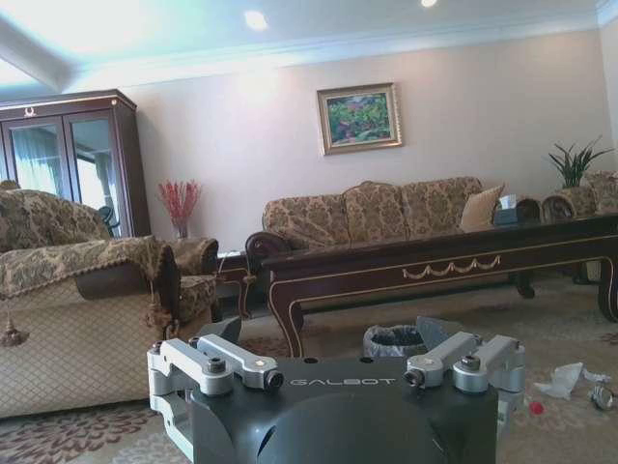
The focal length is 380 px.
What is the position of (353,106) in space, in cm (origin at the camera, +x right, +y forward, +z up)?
(43.1, 384.7, 131.4)

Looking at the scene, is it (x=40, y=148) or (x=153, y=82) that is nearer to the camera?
(x=40, y=148)

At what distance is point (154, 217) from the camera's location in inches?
148.55

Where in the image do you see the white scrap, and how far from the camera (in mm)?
[570, 380], 1204 mm

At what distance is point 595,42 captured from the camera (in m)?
3.936

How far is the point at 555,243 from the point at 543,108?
111.85 inches

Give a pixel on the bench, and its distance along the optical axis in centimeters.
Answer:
[435, 262], 173.8 centimeters

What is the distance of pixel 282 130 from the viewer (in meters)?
3.828

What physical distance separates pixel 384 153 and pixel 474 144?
0.928 m

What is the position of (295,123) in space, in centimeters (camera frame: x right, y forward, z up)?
(-15.3, 383.2, 114.3)

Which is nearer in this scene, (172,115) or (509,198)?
(509,198)

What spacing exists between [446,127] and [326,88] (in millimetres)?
1278

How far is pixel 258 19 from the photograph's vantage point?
339.1cm

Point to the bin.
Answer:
(394, 341)

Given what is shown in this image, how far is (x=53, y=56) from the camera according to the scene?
3520mm

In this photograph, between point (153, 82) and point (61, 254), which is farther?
point (153, 82)

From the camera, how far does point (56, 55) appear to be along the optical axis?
3509mm

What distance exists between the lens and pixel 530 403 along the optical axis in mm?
1066

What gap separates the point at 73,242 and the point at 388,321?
5.834 ft

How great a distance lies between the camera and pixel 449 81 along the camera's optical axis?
387.6cm
